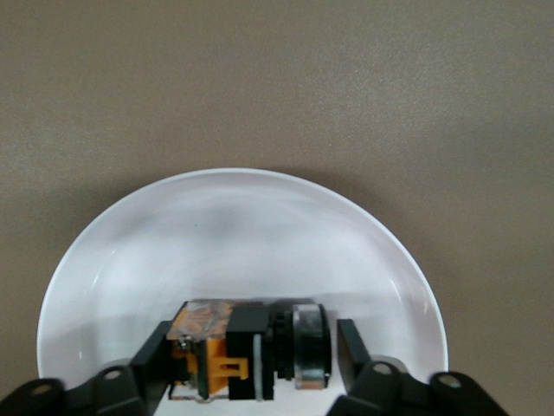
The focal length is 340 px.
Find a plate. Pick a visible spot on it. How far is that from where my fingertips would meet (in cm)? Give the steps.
Where the fingertips would meet: pixel (256, 331), depth: about 16.4 cm
Plate: pixel (214, 233), depth: about 15.5 cm
Forward = object depth - fingertip depth = 15.5 - 16.4 = -0.9 cm
Right of the fingertips: about -1.9 cm
Down from the fingertips: about -4.9 cm
Distance = sqrt(forward^2 + right^2 + down^2) = sqrt((-0.9)^2 + (-1.9)^2 + (-4.9)^2) = 5.3 cm
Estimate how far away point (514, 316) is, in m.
0.16
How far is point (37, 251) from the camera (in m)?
0.17
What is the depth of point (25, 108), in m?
0.15
